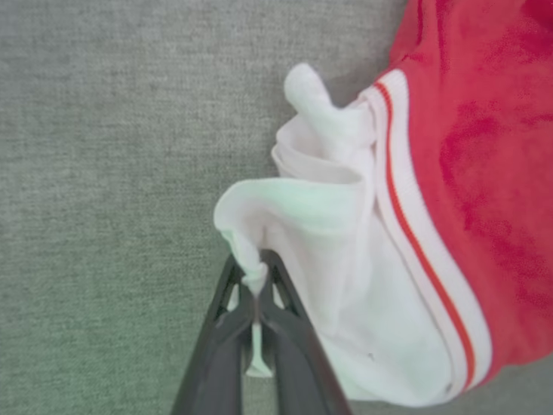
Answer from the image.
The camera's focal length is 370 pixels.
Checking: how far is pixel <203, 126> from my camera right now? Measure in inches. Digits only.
4.4
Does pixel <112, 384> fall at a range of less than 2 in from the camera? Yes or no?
no
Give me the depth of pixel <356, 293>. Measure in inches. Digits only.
4.4
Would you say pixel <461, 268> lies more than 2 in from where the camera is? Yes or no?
yes
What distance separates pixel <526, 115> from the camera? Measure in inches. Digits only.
5.2
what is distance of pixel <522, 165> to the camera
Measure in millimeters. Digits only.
125
